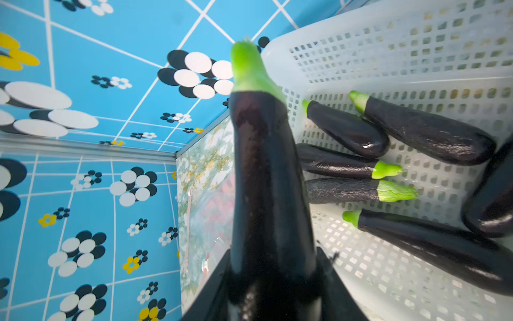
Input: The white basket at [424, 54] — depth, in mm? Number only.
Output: 200
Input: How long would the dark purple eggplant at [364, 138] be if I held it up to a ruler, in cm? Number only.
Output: 13.2
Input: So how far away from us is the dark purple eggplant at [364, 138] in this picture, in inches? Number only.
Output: 9.2
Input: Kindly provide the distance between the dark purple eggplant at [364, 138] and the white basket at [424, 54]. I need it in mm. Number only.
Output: 104
